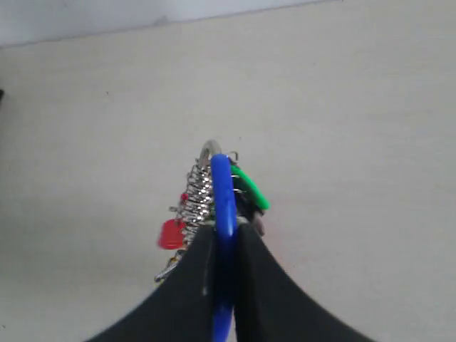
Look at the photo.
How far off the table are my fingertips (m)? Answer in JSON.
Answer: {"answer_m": 0.180}
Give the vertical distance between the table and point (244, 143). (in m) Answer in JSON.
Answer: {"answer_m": 0.000}
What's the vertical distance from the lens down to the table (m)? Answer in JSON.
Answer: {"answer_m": 0.299}
